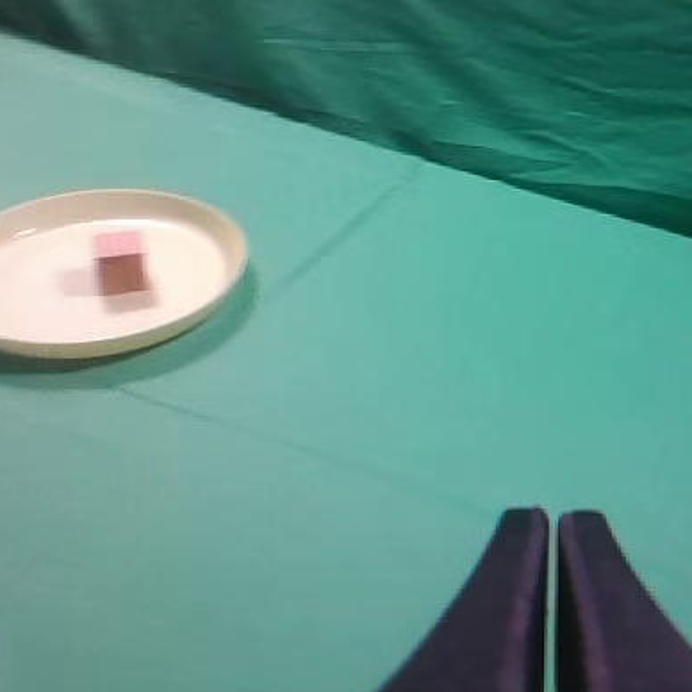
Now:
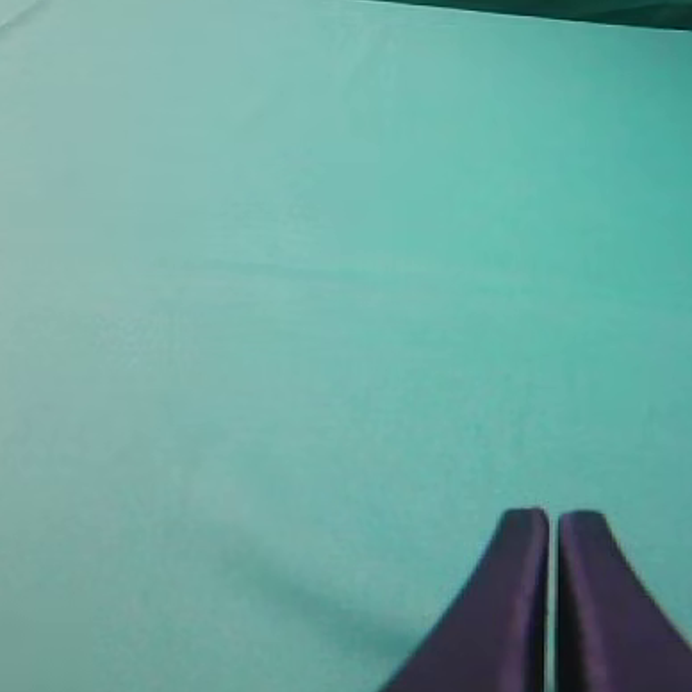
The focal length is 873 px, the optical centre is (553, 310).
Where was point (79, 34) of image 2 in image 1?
[412, 232]
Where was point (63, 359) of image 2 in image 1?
[373, 576]
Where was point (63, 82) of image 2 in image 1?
[396, 285]
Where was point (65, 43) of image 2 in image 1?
[400, 240]
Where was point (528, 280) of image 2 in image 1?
out of view
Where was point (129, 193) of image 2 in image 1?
[432, 414]
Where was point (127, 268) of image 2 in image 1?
[424, 493]
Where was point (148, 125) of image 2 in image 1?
[453, 342]
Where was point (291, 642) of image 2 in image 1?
out of view
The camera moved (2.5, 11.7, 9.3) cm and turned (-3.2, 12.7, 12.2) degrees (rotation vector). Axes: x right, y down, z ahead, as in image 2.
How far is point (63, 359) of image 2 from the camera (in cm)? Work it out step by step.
Match in image 1: (373, 576)
Lens distortion: small
Corrected for the turn = (373, 576) rotated by (3.2, -12.7, -12.2) degrees = (225, 594)
Shift in y = 594 − 359 = 235 px
Pixels from centre = 594 − 310 = 284 px
Depth = (focal length × move down − pixels from centre × move ahead) / shift = (873 × 11.7 − 284 × 9.3) / 235 = (10214.1 − 2641.2) / 235 = 7572.9 / 235 = 32.2 cm
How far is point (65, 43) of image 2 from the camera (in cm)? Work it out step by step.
Match in image 1: (400, 240)
Lens distortion: small
Corrected for the turn = (400, 240) rotated by (3.2, -12.7, -12.2) degrees = (171, 242)
Shift in y = 242 − 43 = 199 px
Pixels from centre = 242 − 310 = -68 px
Depth = (focal length × move down − pixels from centre × move ahead) / shift = (873 × 11.7 − (-68) × 9.3) / 199 = (10214.1 − (-632.4)) / 199 = 10846.5 / 199 = 54.5 cm
